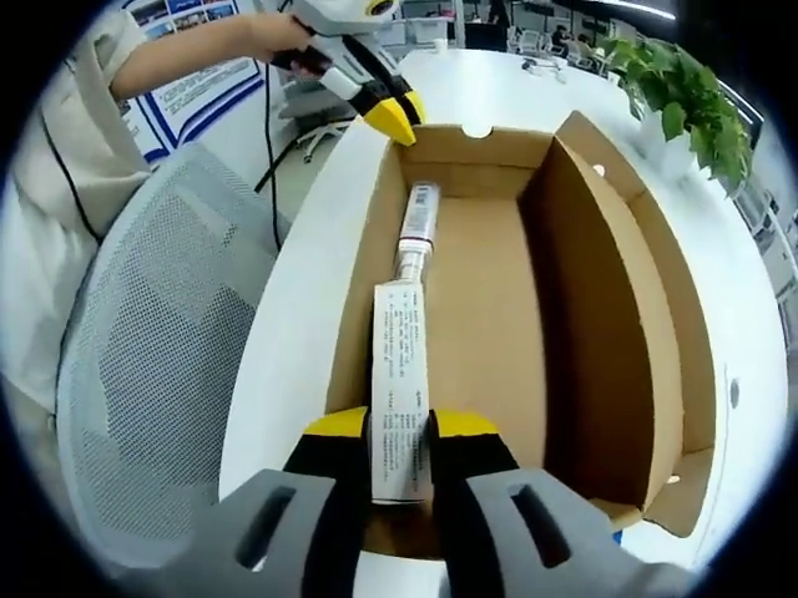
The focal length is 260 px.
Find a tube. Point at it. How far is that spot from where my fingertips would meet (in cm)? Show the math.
Where the fingertips would meet: pixel (422, 401), depth ≈ 12.8 cm
Tube: pixel (420, 216), depth ≈ 22.2 cm
Forward = object depth - fingertip depth = 22.2 - 12.8 = 9.4 cm
Right of the fingertips ≈ 0.7 cm
Down from the fingertips ≈ -12.4 cm
Distance = √(forward² + right² + down²) = √(9.4² + 0.7² + (-12.4)²) = 15.6 cm
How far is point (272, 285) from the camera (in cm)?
24.4
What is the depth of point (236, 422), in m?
0.178
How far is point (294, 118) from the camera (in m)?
1.881
